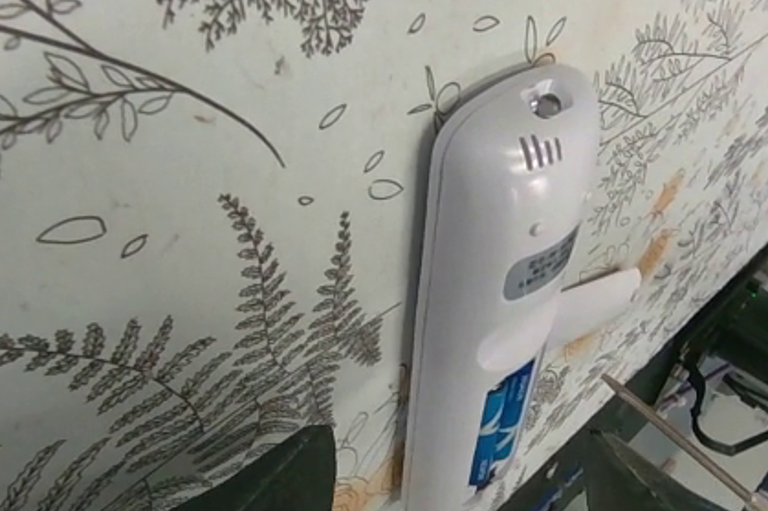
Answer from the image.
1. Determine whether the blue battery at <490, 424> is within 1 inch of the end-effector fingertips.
No.
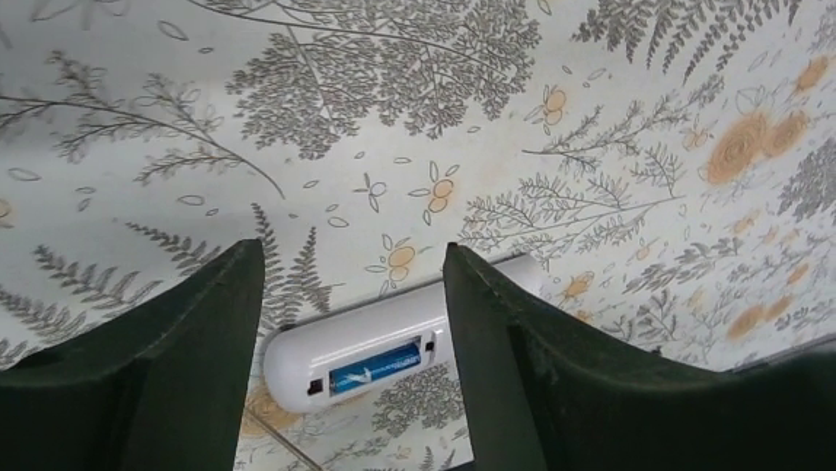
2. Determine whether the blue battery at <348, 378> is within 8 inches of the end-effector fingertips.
Yes.
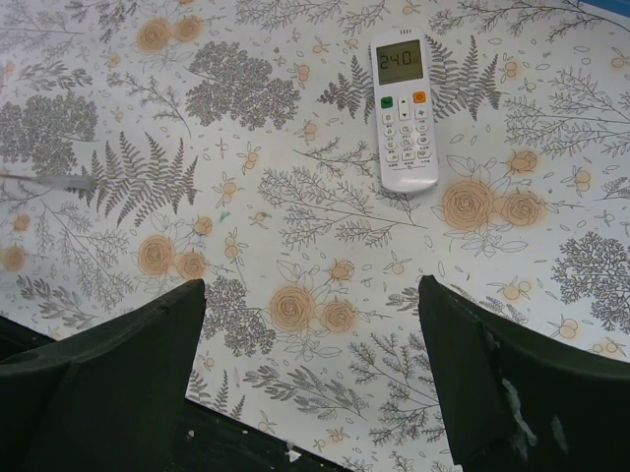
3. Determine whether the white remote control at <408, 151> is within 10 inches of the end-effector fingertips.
Yes.
